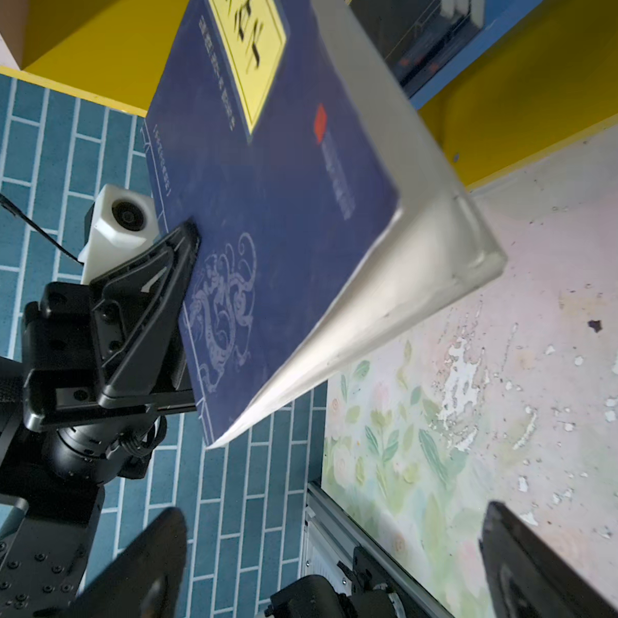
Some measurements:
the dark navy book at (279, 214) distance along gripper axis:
4 cm.
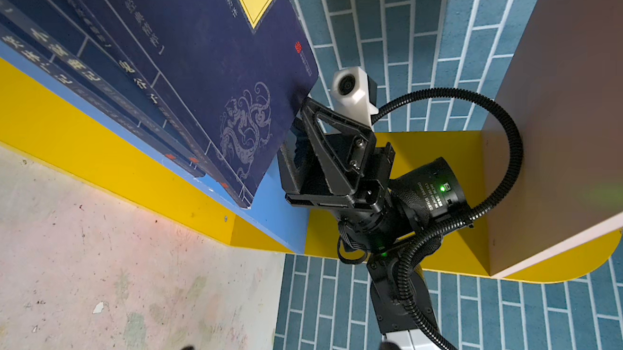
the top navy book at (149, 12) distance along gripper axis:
8 cm.
